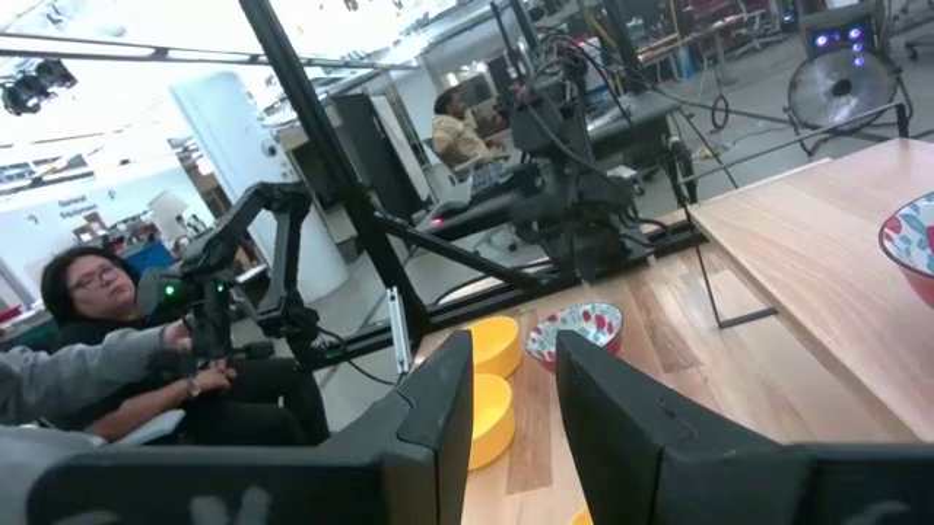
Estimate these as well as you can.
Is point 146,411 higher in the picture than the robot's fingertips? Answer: no
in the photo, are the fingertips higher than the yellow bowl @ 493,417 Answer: yes
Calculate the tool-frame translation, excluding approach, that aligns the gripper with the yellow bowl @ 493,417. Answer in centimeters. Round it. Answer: 1 right, 27 down
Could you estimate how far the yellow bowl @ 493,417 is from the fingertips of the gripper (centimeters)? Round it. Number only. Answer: 41
